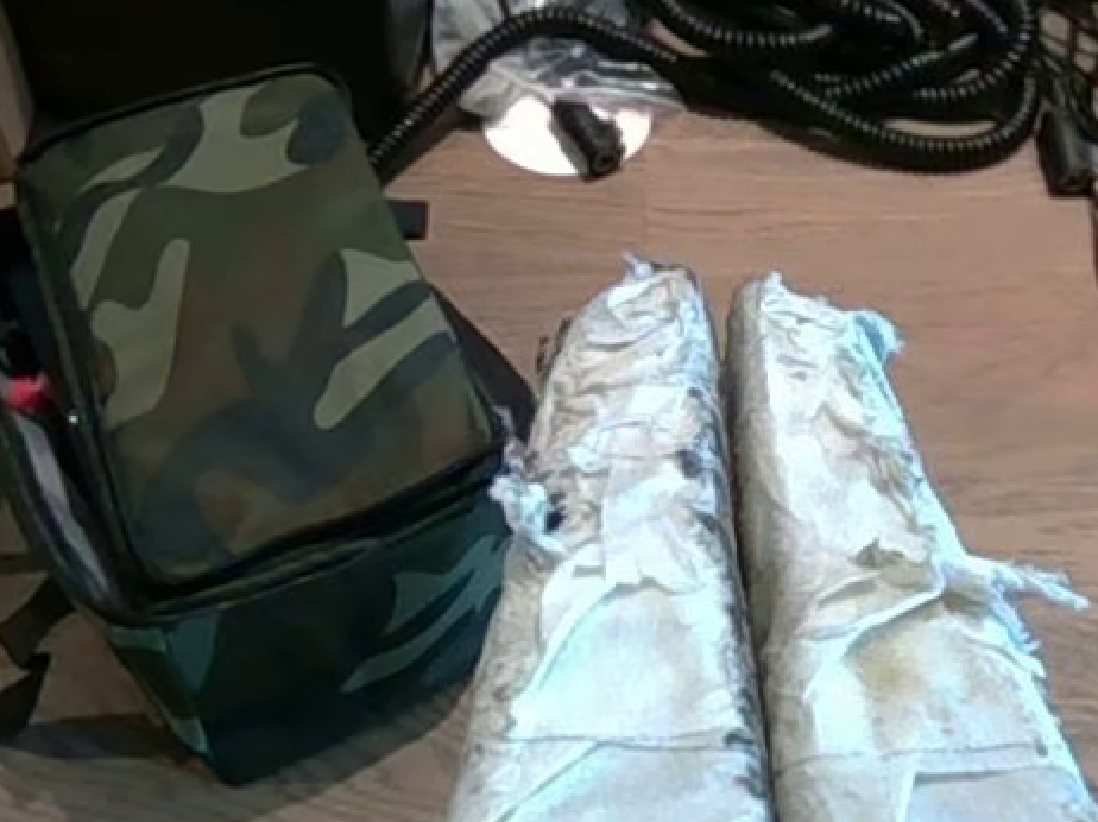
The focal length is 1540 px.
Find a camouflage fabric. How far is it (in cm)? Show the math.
Pixel: (255, 333)
Edge pixels: (82, 379), (403, 245)
Span in pixels = sqrt((403 - 82)^2 + (379 - 245)^2) = 348 px
Real span: about 16.8 cm
Depth = focal length * real span / span in pixels = 1540 * 16.8 / 348 = 74.3 cm
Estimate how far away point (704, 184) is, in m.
1.06
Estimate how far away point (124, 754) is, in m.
0.80
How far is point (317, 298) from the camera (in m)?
0.76
